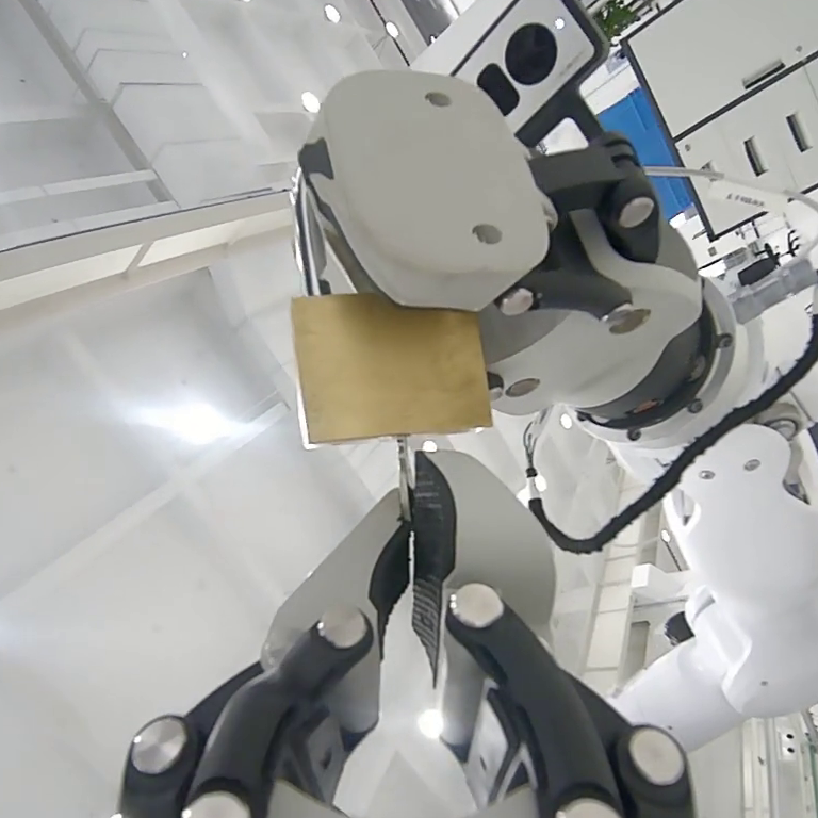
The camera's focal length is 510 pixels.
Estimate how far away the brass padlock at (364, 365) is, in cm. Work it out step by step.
Physical size: about 4.5 cm
Edges: (297, 371), (483, 357)
Apparent size = sqrt((483 - 297)^2 + (371 - 357)^2) = 187 px
Distance from the camera = focal length * physical size / apparent size = 510 * 4.5 / 187 = 12.3 cm
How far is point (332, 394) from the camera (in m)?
0.12
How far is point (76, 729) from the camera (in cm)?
236.4
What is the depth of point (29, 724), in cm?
225.0
